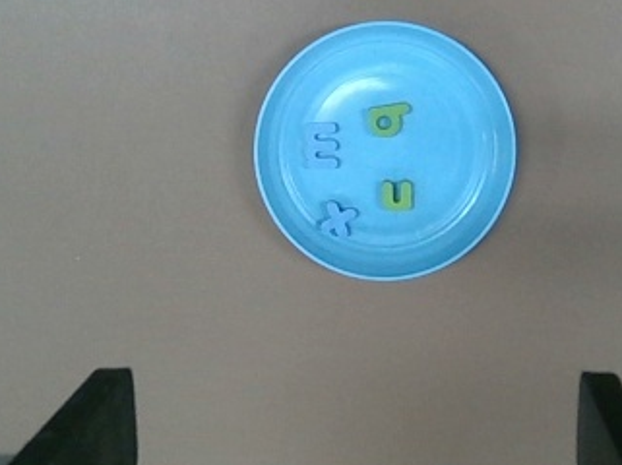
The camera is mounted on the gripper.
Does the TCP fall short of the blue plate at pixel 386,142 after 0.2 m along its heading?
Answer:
yes
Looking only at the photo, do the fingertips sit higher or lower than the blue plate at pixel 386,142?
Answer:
lower
